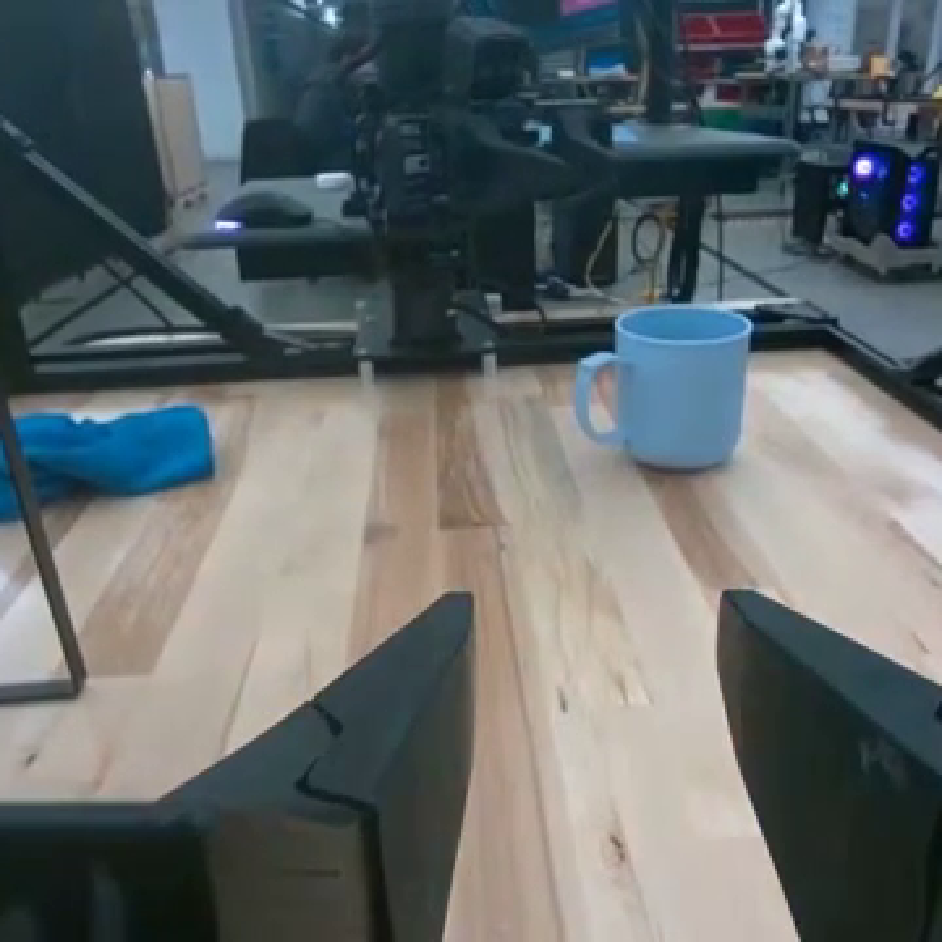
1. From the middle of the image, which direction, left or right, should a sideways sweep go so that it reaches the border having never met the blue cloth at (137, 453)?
right
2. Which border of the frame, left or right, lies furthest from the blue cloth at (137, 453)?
right
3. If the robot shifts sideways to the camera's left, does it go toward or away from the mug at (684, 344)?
away from
